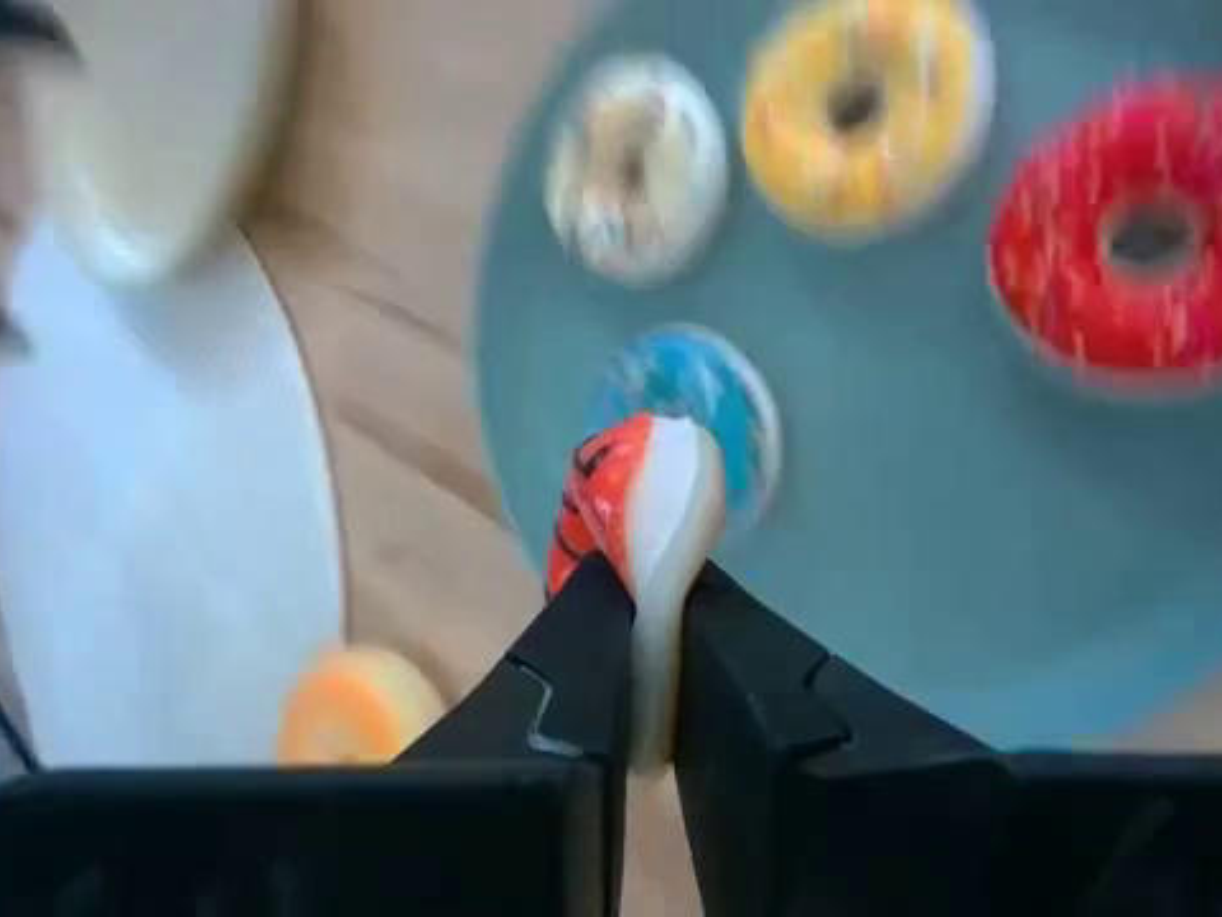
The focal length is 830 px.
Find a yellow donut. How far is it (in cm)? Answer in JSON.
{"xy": [869, 77], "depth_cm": 15.8}
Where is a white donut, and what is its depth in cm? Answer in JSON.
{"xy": [637, 182], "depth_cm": 19.1}
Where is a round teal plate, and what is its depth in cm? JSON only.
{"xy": [1032, 543], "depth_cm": 15.9}
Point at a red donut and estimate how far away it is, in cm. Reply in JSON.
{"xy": [1174, 225], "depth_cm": 13.1}
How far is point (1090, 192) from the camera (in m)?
0.136
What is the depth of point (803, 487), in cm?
18.7
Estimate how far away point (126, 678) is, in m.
0.419
